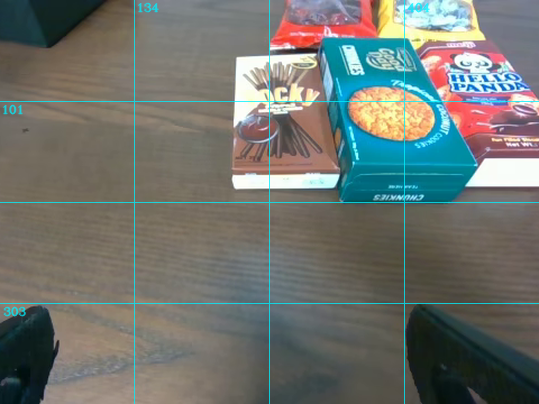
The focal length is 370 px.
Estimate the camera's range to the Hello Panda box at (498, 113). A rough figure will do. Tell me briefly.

I'd estimate 258 mm.

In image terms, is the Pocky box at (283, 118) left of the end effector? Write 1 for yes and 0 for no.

0

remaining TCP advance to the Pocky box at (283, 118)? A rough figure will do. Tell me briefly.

Still 210 mm.

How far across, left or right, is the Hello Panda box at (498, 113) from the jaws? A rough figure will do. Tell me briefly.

Roughly 194 mm to the right.

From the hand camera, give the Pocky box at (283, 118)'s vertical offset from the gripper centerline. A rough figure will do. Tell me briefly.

Just 12 mm up.

